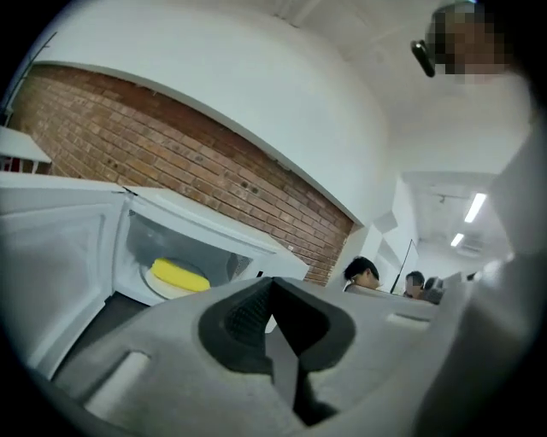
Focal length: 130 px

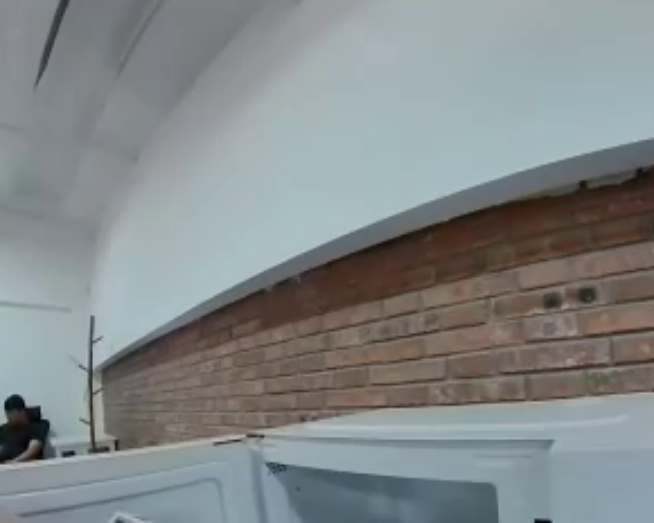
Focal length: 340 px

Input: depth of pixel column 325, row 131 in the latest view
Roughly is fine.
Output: ~1053mm
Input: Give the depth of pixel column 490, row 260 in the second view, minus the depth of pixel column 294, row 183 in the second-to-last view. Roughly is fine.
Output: -160mm
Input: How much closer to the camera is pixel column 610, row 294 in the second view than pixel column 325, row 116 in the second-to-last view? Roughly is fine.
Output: 230mm
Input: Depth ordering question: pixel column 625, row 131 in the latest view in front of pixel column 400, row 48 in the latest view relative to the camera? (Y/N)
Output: Y
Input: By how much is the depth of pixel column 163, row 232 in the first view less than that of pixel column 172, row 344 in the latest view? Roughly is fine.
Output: 1556mm
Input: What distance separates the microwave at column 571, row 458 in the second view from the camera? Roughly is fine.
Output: ~125mm
